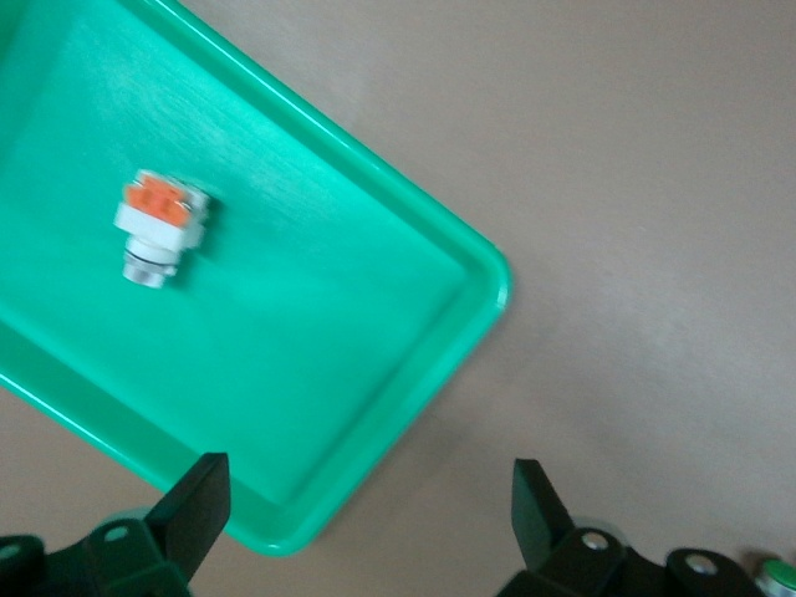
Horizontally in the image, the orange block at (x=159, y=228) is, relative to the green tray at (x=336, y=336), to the left.
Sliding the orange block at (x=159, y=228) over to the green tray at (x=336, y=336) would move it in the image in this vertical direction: down.
